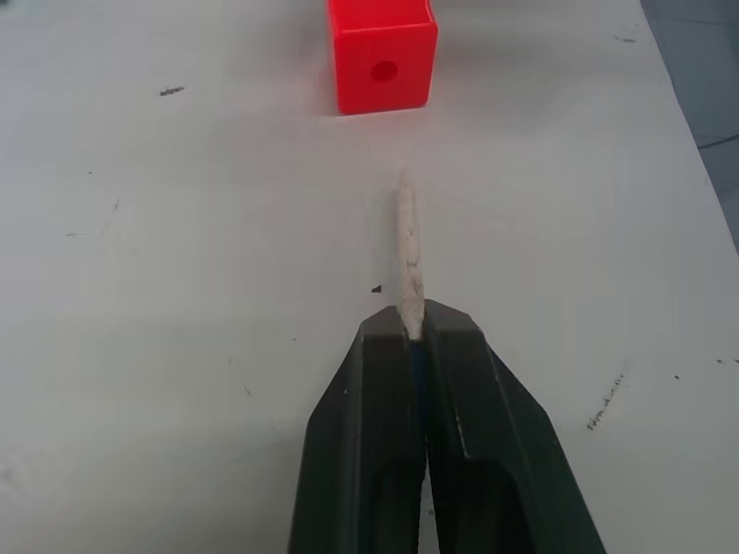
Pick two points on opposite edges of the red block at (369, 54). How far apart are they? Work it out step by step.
True size ≈ 3.0 cm
Edges: (332, 58), (435, 49)
Apparent size = √((435 − 332)² + (58 − 49)²) = 103 px
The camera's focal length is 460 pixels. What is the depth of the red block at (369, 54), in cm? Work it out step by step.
Depth = focal length × true size / apparent size = 460 × 3.0 / 103 = 13.4 cm
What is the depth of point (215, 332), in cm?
11.5
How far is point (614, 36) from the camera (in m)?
0.17
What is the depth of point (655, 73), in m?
0.17
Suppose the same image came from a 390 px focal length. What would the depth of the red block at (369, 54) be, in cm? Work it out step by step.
Depth = focal length × true size / apparent size = 390 × 3.0 / 103 = 11.4 cm
